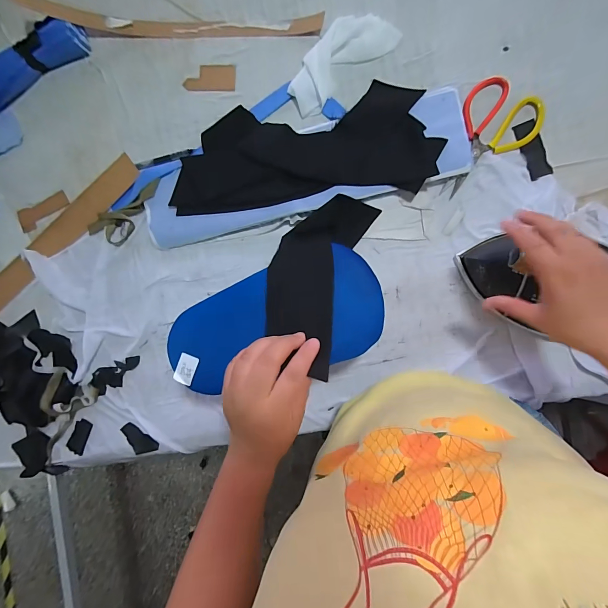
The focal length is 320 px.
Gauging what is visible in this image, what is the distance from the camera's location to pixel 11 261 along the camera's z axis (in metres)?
0.58

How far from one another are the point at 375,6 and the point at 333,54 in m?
0.10

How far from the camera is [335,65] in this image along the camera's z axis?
482 millimetres

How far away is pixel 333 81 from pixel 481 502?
54.6 cm

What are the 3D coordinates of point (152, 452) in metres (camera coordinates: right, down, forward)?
(-0.258, 0.253, 0.530)

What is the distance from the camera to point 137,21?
50.9 centimetres

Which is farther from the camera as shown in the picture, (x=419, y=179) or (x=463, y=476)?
(x=419, y=179)

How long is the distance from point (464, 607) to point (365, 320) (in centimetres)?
25.8

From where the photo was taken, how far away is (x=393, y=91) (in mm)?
479

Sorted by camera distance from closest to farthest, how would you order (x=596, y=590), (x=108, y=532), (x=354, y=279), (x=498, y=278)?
(x=596, y=590), (x=354, y=279), (x=498, y=278), (x=108, y=532)

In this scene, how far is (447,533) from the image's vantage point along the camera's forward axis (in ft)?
0.64

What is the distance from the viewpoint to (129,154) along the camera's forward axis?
52.3 centimetres

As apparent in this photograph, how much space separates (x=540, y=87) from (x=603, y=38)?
0.10m

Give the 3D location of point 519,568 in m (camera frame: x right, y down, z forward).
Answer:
(0.112, 0.137, 0.165)

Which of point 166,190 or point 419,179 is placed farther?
point 166,190

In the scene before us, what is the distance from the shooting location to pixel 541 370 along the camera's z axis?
1.557 feet

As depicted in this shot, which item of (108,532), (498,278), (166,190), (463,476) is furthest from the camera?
(108,532)

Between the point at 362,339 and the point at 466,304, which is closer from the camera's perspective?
the point at 362,339

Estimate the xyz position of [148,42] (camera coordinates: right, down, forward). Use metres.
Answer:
(-0.255, -0.430, 0.516)

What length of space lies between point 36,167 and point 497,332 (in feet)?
2.65

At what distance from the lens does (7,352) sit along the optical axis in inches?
21.26

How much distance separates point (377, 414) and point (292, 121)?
1.467 ft

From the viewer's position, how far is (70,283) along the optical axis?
0.53 metres
